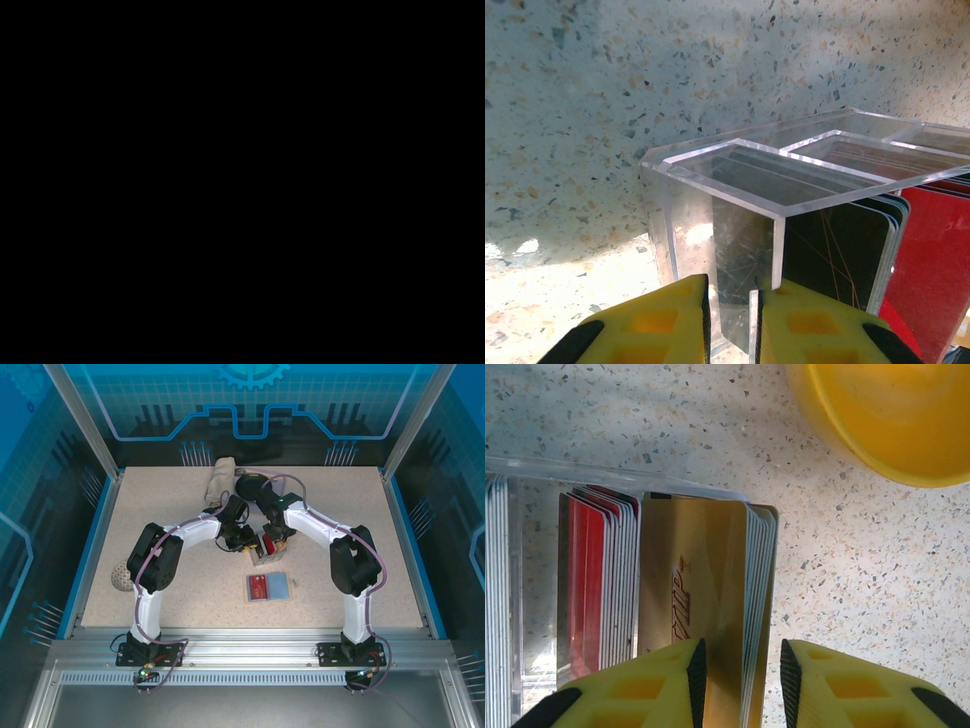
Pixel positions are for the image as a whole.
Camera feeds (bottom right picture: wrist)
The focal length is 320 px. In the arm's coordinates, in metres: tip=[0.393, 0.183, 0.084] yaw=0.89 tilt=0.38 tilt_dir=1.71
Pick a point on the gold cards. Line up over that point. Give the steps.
Gold cards: pixel (693, 574)
Going straight down, the gripper lands at: (743, 654)
Gap right in the picture ≈ -0.013 m
Gap up in the picture ≈ 0.023 m
Picture right, in the arm's axes = (cos(yaw), sin(yaw)) = (cos(0.89), sin(0.89)) = (0.629, 0.777)
Picture up, in the arm's axes = (-sin(yaw), cos(yaw)) = (-0.777, 0.629)
Move = gap right × picture right + gap up × picture up = -0.013 × (0.629, 0.777) + 0.023 × (-0.777, 0.629) = (-0.026, 0.004) m
Goal = tip + move = (0.393, 0.183) + (-0.026, 0.004) = (0.367, 0.187) m
Length of the move = √((-0.026)² + 0.004²) = 0.026 m
Lined up before the move (within 0.02 m)? 0.026 ≥ 0.02, so no
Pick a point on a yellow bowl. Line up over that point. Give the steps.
Yellow bowl: pixel (899, 403)
Going straight down, the gripper lands at: (743, 654)
Gap right in the picture ≈ 0.097 m
Gap up in the picture ≈ 0.087 m
Picture right, in the arm's axes = (cos(yaw), sin(yaw)) = (cos(0.89), sin(0.89)) = (0.629, 0.777)
Picture up, in the arm's axes = (-sin(yaw), cos(yaw)) = (-0.777, 0.629)
Move = gap right × picture right + gap up × picture up = 0.097 × (0.629, 0.777) + 0.087 × (-0.777, 0.629) = (-0.007, 0.130) m
Goal = tip + move = (0.393, 0.183) + (-0.007, 0.130) = (0.386, 0.313) m
Length of the move = √((-0.007)² + 0.130²) = 0.130 m
Lined up before the move (within 0.02 m)? 0.130 ≥ 0.02, so no
